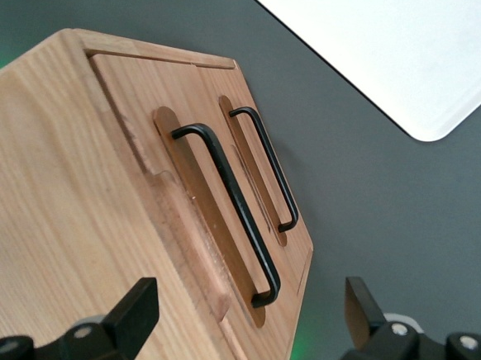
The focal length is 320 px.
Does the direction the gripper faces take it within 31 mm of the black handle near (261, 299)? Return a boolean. False
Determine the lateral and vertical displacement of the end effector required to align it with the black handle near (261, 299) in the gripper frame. 0.1 in to the right; 2.8 in down.
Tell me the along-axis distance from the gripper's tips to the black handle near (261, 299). Approx. 4.5 in.
